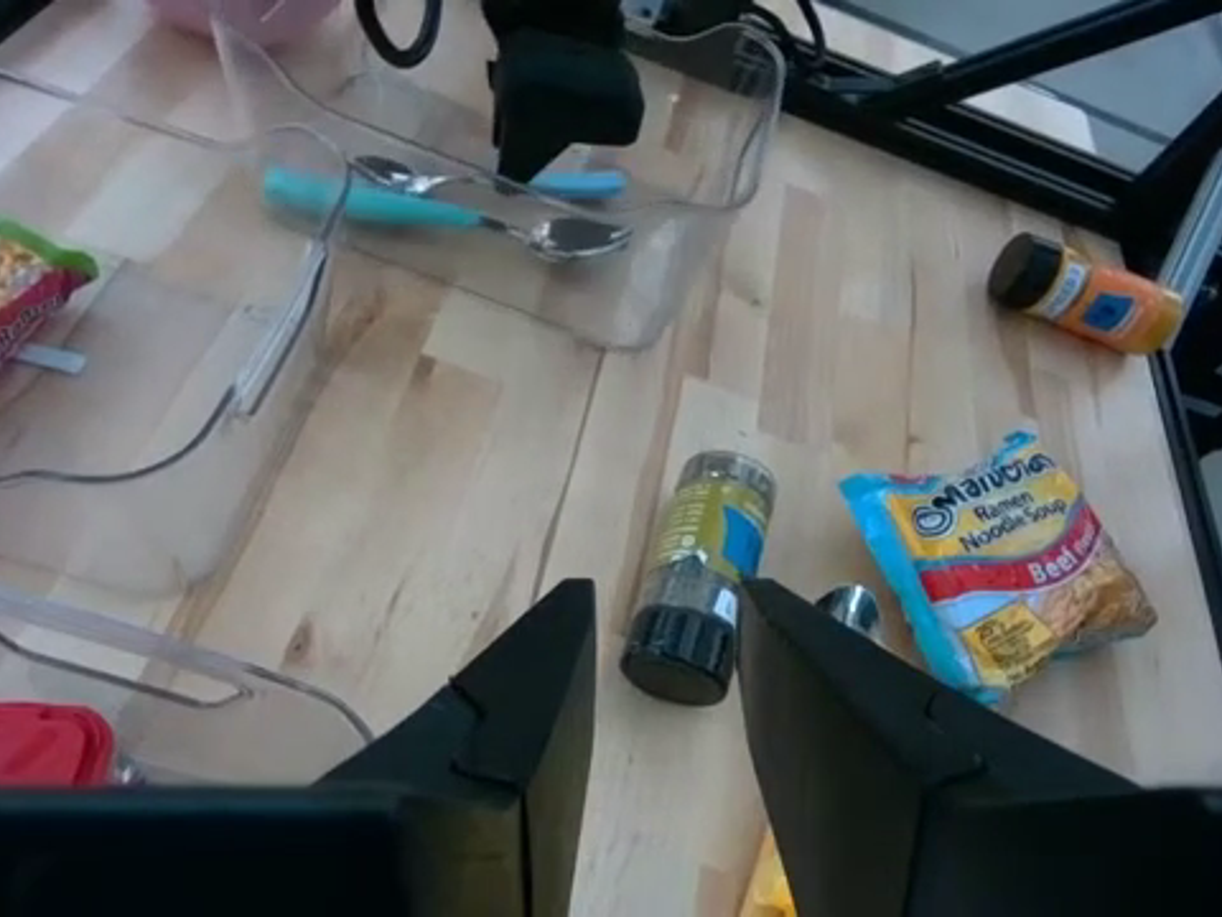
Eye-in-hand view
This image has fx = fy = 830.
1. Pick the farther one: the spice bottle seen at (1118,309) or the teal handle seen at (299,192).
The spice bottle
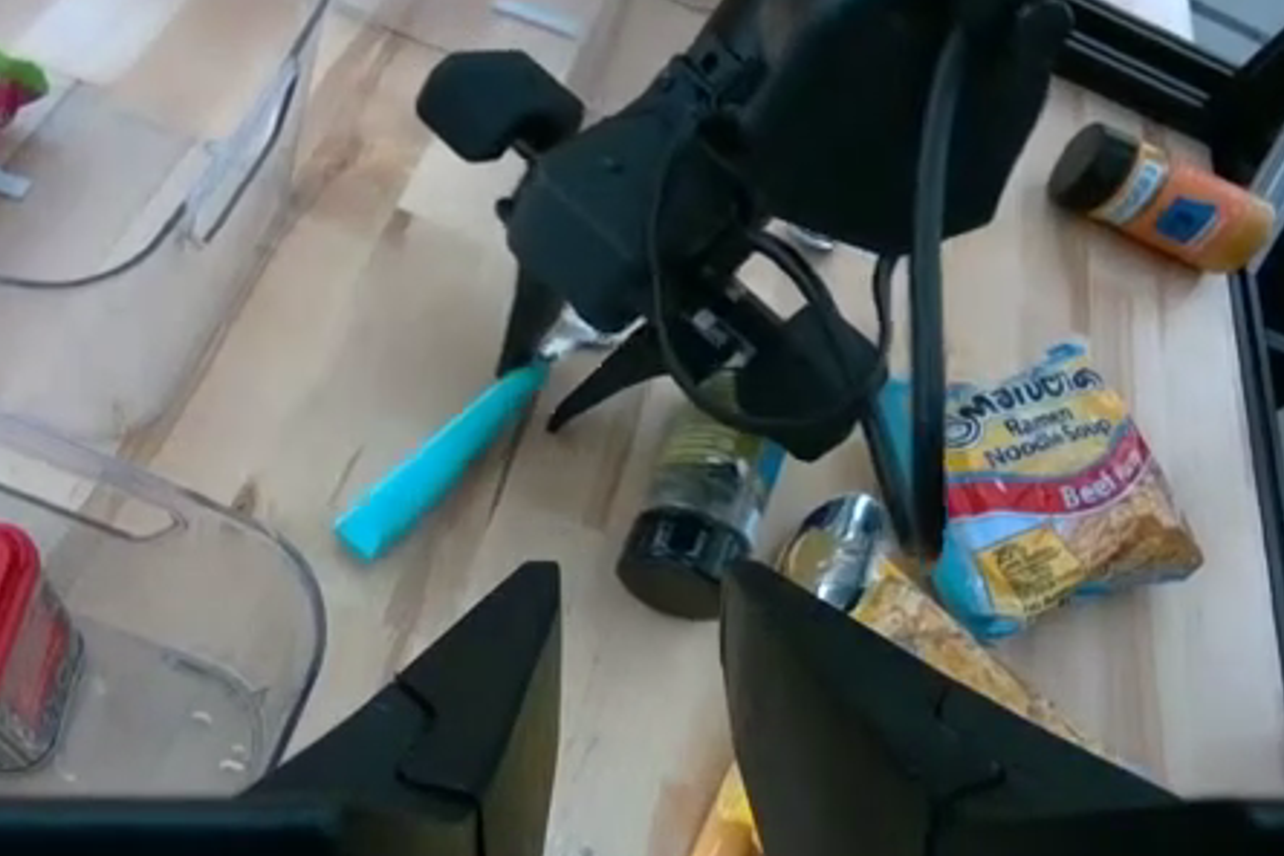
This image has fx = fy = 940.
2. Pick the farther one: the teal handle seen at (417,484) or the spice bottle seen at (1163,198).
The spice bottle
